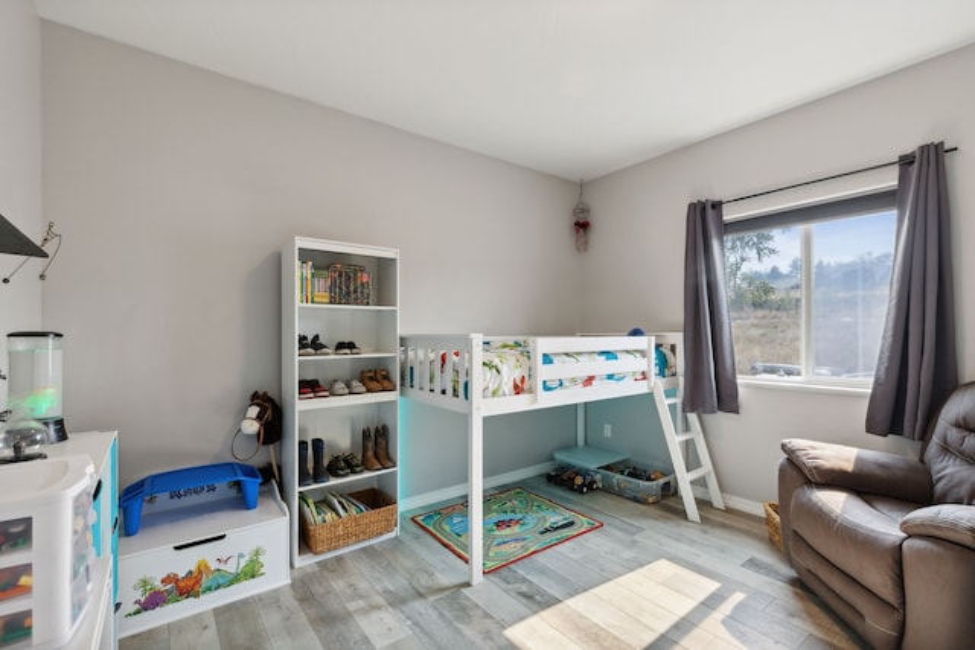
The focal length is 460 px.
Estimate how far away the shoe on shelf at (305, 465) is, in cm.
247.9
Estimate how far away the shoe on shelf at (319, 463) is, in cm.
248.4
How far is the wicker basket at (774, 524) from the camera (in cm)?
248.4
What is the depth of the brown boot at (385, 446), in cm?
273.4
